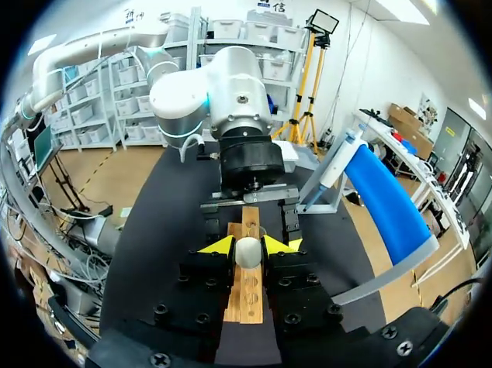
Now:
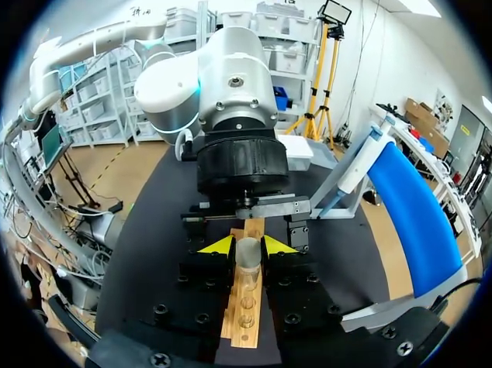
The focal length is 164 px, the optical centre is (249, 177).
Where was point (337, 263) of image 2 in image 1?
[324, 251]
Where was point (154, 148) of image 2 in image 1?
[144, 152]
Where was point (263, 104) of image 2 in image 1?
[262, 117]
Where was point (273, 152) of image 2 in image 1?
[275, 152]
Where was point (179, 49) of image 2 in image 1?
[170, 54]
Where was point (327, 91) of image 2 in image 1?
[311, 98]
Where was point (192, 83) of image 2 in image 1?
[202, 95]
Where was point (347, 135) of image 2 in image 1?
[330, 140]
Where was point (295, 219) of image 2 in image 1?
[287, 202]
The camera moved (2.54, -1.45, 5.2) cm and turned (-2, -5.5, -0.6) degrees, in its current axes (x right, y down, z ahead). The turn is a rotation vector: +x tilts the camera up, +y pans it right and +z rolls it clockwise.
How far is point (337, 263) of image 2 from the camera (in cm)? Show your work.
Same point in image 1: (324, 251)
Lens distortion: too large to triangulate
Depth by eye ≈ 29.8 cm
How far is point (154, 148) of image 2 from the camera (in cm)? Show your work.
Same point in image 1: (144, 152)
Lens distortion: too large to triangulate
Depth by eye ≈ 196.6 cm
